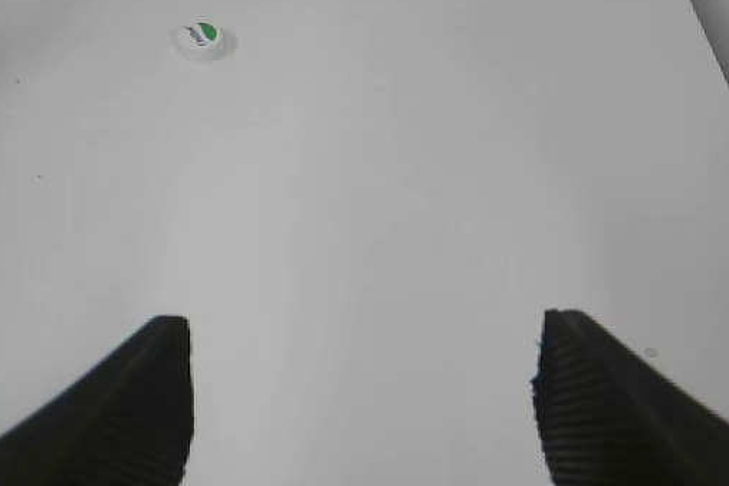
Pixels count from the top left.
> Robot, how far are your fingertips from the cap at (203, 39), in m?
0.409m.
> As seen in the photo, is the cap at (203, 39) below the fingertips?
No.
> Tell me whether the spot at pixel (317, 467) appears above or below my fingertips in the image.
Below.
